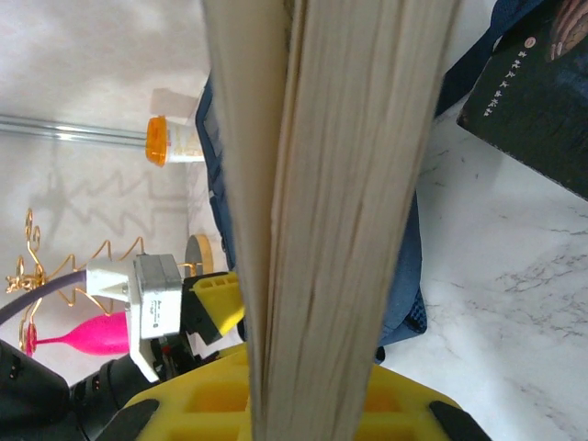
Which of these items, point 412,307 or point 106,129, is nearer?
point 412,307

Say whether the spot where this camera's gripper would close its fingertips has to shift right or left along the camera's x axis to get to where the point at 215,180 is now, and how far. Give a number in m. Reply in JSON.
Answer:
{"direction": "left", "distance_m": 0.107}

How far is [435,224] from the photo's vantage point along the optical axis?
10.05 inches

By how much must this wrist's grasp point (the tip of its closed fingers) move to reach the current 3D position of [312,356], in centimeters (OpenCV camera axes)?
(0.2, -1.7, -4.0)

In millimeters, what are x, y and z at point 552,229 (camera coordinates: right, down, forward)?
(137, 3, 190)

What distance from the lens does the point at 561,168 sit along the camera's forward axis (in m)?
0.17

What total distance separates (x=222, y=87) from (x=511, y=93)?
0.20 meters

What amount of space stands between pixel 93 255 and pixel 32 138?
30.6 cm

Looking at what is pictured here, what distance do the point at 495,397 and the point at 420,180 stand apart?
0.487 ft

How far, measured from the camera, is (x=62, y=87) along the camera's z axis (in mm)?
711

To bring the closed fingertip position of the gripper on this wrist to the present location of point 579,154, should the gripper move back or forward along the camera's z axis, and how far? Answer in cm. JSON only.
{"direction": "forward", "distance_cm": 7.1}

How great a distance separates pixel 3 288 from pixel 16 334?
99 mm

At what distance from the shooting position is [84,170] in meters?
0.87

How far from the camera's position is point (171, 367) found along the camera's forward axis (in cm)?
24.6

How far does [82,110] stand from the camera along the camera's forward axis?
79.7 centimetres

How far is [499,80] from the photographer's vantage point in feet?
0.65

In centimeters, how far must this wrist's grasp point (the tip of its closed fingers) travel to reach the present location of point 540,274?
16.8

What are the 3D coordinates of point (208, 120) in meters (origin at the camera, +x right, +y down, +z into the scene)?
(-0.124, -0.148, 0.521)

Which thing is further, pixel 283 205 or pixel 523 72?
pixel 523 72

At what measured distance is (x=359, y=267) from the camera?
1.97 inches

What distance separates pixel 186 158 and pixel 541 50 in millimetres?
618

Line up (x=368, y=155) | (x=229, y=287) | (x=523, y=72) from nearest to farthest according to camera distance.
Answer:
(x=368, y=155)
(x=523, y=72)
(x=229, y=287)

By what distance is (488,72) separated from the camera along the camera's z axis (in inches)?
7.98

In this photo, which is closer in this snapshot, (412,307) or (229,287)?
(412,307)

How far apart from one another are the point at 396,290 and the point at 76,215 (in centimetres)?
82.9

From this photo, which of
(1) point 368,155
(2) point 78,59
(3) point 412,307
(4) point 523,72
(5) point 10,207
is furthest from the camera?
(5) point 10,207

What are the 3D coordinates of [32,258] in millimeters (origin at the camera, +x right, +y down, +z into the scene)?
(-561, 75, 769)
